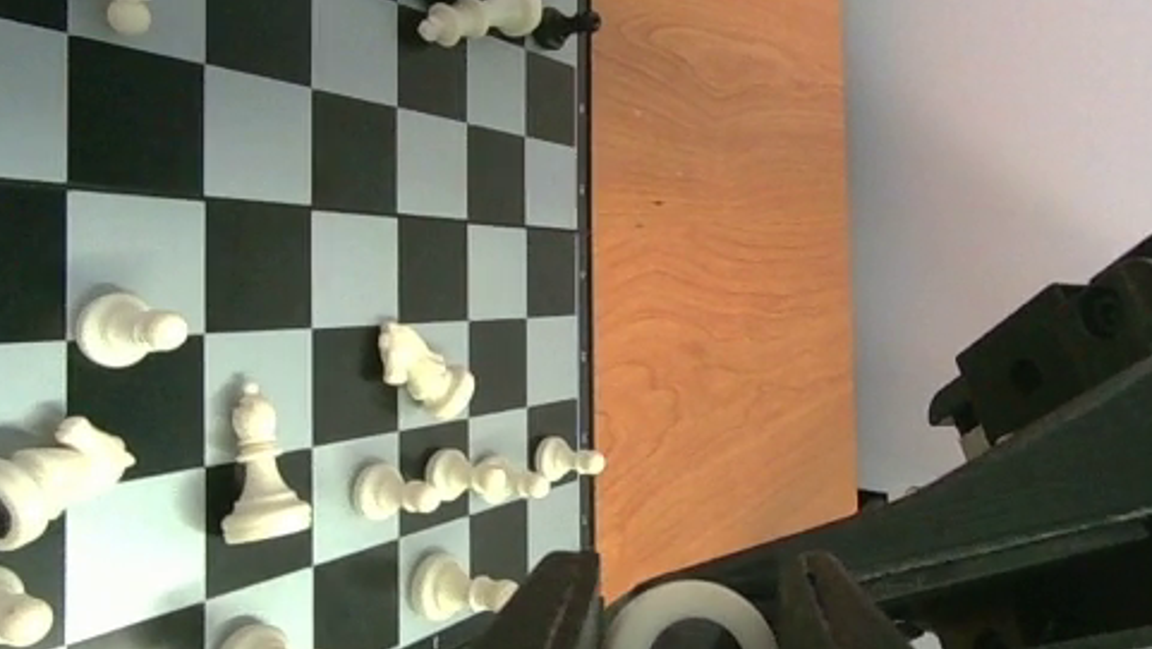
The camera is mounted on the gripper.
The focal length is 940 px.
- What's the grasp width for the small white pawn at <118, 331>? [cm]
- 1.8 cm
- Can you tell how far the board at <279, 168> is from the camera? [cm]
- The board at <279, 168> sits about 24.1 cm away.
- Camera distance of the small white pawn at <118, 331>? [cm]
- Its depth is about 19.6 cm.
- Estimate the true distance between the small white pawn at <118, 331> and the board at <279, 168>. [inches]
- Best guess: 2.4 in.
